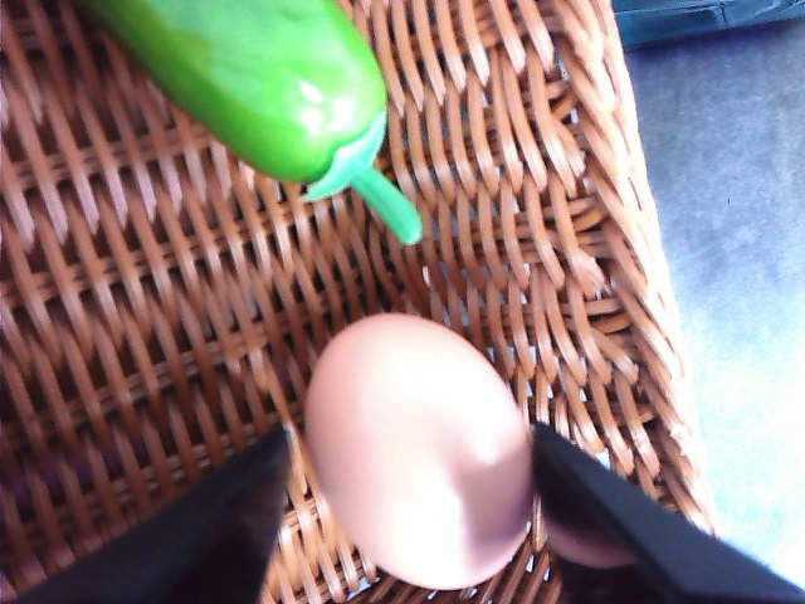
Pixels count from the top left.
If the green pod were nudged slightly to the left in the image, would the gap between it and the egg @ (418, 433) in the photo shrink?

no

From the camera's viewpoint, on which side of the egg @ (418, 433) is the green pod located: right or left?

left

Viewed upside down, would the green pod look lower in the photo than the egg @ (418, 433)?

yes

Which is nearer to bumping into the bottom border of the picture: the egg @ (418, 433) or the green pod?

the egg

